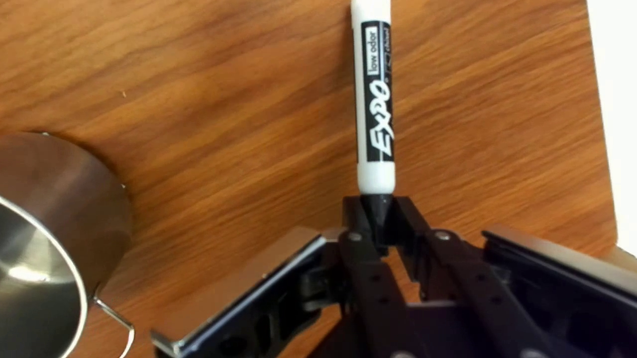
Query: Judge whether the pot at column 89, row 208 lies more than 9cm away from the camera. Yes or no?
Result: yes
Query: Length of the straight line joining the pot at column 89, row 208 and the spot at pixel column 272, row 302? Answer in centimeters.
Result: 10.3
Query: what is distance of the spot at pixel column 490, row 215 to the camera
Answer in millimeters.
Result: 229
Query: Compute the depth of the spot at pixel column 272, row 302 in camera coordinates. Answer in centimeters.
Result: 10.7
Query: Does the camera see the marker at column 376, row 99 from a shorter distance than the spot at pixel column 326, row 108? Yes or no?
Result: yes
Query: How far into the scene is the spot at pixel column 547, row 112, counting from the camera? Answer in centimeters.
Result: 21.0
